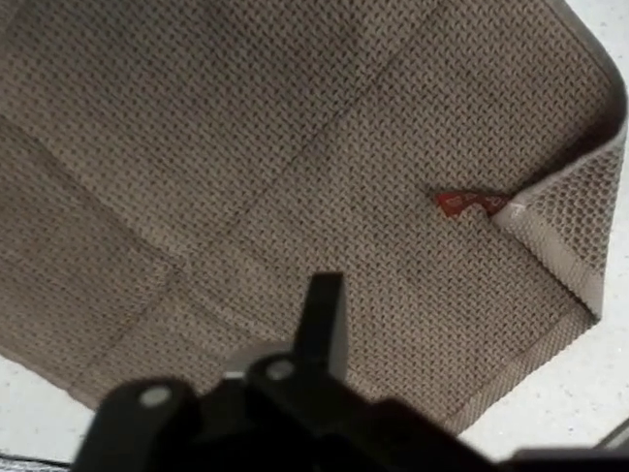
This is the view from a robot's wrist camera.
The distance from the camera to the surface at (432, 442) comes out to 8.8 centimetres.
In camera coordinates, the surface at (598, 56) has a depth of 32.4 centimetres.
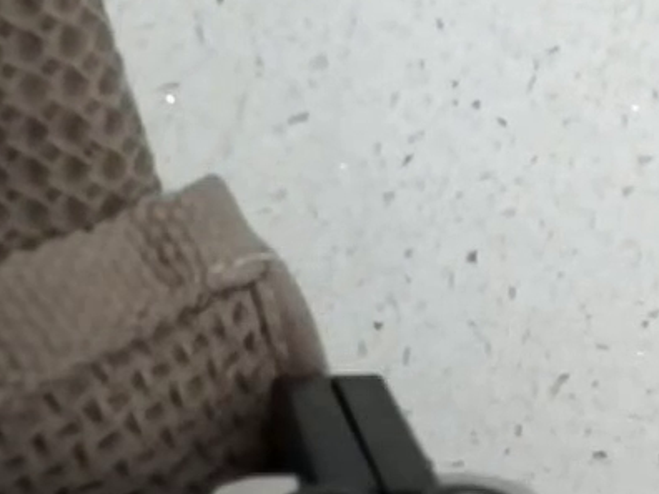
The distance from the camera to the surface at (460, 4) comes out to 23.7 centimetres.
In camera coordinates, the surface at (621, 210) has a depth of 26.1 centimetres.
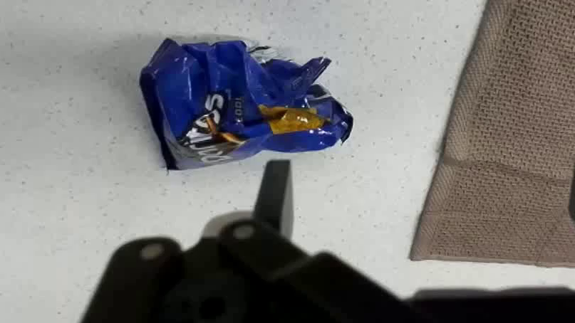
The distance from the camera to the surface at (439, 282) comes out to 52.7 centimetres.
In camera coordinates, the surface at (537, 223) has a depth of 48.7 centimetres.
